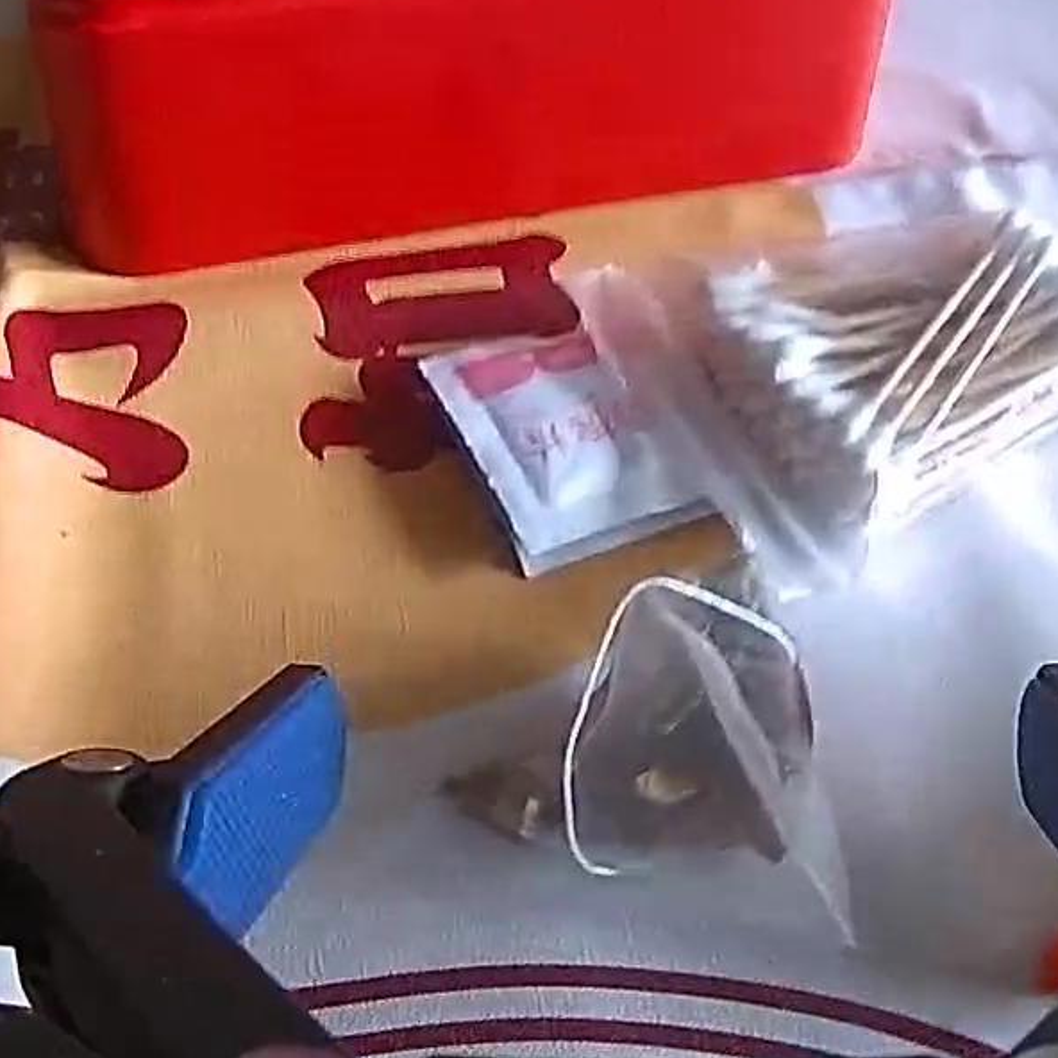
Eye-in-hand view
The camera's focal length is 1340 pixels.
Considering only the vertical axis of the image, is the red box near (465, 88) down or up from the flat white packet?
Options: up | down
up

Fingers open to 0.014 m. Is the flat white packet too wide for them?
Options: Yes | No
Yes

